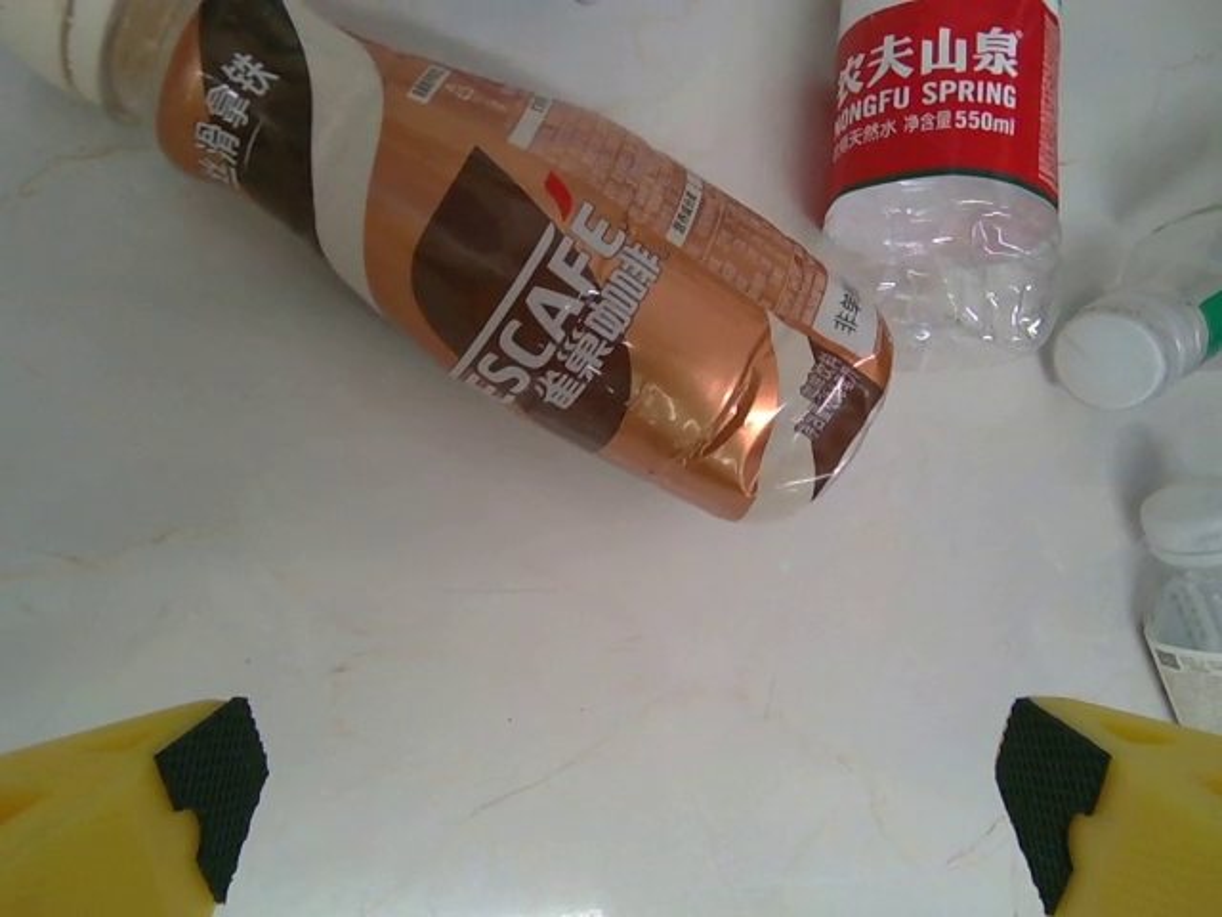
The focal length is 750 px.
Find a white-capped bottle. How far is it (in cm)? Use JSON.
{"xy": [944, 142], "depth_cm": 18.9}
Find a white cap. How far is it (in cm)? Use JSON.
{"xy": [1180, 516], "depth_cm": 29.1}
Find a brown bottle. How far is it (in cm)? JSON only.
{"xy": [583, 281], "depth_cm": 12.6}
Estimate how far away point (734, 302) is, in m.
0.134
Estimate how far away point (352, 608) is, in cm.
15.4
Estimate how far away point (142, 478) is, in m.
0.137
